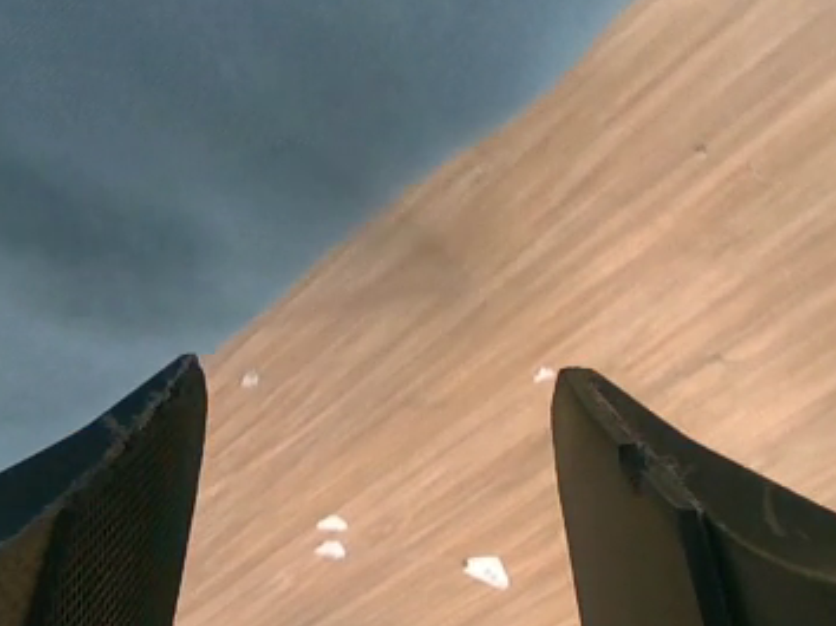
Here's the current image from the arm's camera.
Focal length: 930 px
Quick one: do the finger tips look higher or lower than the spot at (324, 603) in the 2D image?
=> higher
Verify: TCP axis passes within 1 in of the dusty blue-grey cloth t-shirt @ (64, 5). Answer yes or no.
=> no
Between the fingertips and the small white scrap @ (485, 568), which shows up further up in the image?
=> the fingertips
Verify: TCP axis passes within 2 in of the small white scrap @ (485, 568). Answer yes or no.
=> no
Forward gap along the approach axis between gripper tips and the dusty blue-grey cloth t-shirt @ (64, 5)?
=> ~36 mm
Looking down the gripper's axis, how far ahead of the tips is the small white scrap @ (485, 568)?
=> ~9 mm
